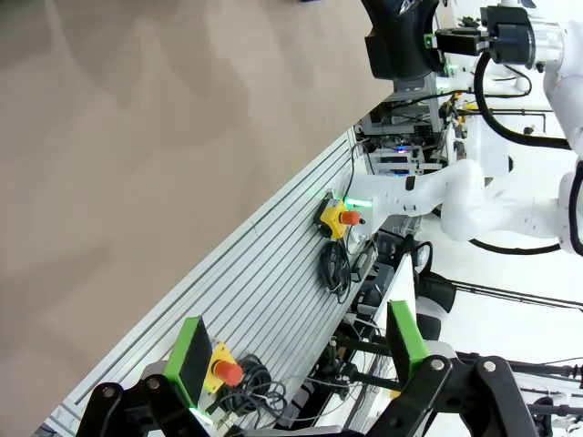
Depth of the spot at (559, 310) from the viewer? Looks like 221.8 centimeters.
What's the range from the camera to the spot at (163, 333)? 50.0 centimeters from the camera.
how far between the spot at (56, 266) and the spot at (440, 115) About 261.4 centimeters apart.
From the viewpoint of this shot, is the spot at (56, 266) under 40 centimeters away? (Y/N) Y.
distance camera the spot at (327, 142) Close to 61.5 centimeters.
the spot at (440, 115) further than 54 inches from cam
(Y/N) Y.
